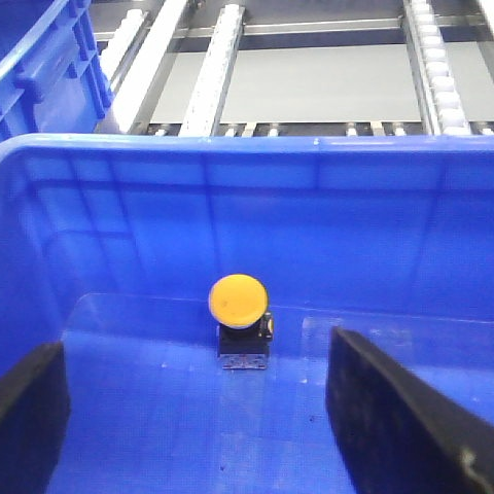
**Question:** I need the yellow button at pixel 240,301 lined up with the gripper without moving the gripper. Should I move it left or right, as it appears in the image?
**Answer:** left

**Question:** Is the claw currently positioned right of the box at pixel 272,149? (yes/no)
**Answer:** no

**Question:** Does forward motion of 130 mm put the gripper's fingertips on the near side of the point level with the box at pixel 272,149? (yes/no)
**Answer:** yes

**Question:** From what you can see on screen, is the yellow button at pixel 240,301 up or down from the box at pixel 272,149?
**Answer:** down

